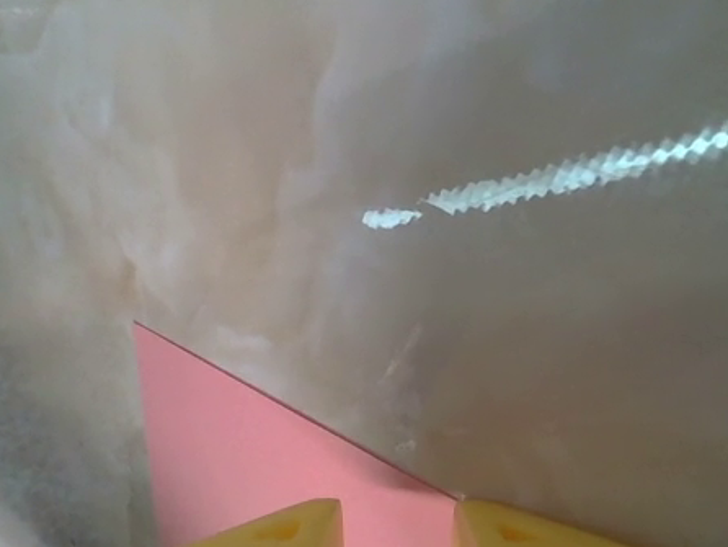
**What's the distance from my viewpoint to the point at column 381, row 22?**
2.9 inches

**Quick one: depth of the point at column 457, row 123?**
2.8 inches

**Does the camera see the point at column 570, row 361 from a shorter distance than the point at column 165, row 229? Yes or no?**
yes

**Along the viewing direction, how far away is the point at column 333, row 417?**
3.9 inches

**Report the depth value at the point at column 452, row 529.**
3.6 inches

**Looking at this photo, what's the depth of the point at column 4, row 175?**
5.6 inches

